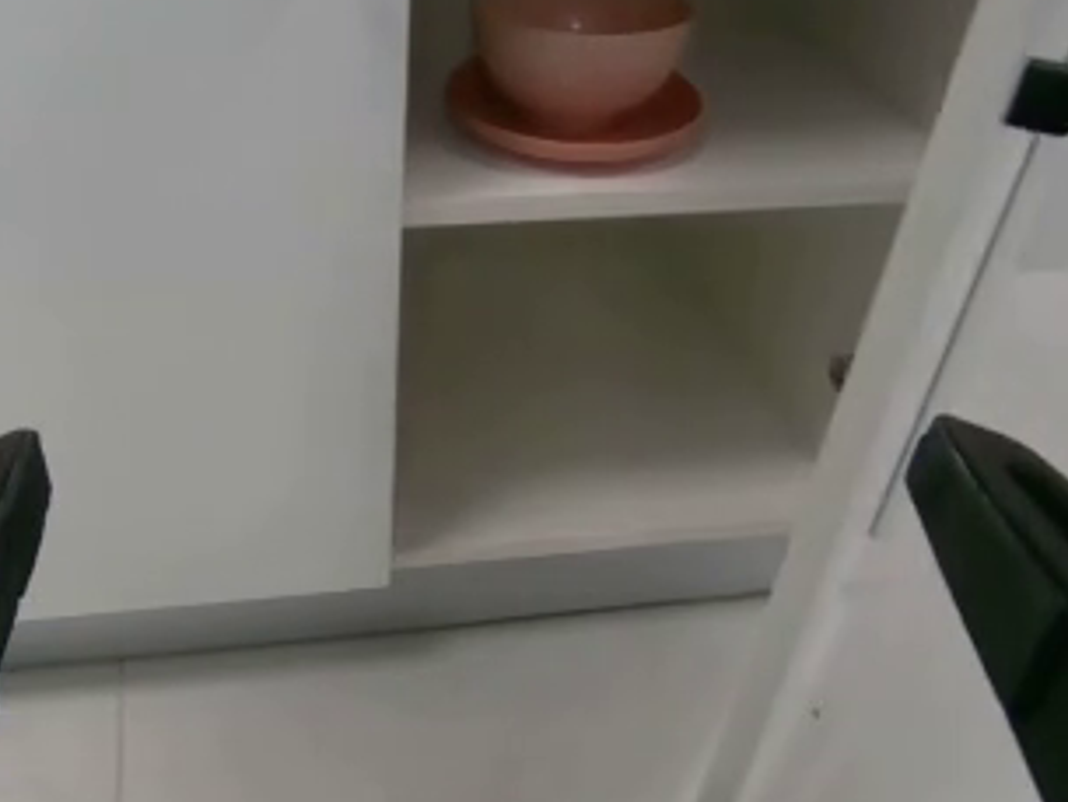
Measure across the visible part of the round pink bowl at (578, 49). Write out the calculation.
Physical size: about 12.4 cm
Endpoints: (481, 49), (681, 49)
Size in pixels = 681 - 481 = 200 px
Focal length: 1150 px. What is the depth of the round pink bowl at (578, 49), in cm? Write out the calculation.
Depth = focal length * physical size / size in pixels = 1150 * 12.4 / 200 = 71.3 cm
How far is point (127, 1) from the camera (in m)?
0.571
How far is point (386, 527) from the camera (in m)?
0.825
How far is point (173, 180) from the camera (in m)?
0.633
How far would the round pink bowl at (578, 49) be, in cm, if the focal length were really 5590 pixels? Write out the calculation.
Depth = focal length * physical size / size in pixels = 5590 * 12.4 / 200 = 346.6 cm
